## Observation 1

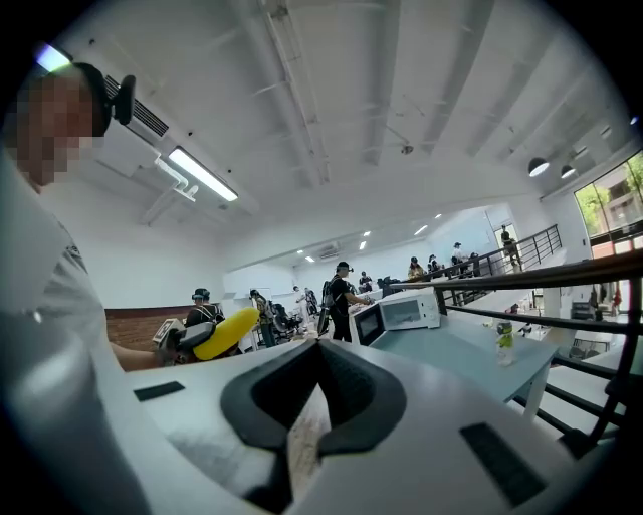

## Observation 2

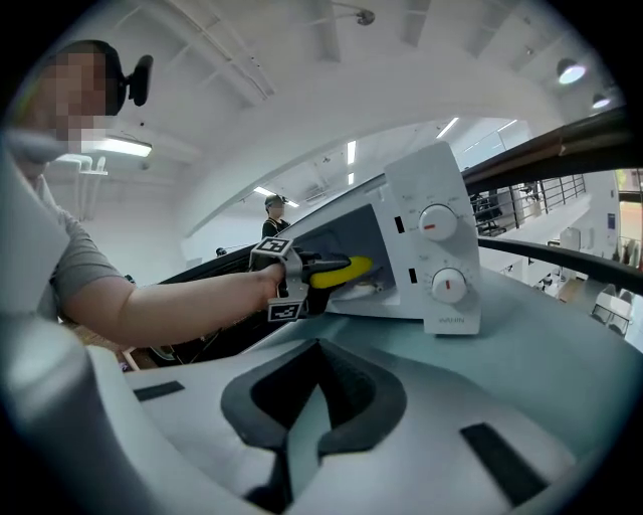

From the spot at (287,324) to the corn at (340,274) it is 0.24 meters.
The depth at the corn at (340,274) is 0.29 meters.
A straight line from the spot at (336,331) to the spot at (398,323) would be 0.13 meters long.
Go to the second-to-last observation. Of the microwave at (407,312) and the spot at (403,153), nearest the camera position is the microwave at (407,312).
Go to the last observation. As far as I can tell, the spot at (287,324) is 0.42 meters from the camera.
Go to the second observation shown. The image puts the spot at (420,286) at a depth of 0.18 meters.
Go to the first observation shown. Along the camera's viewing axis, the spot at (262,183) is 2.62 meters out.
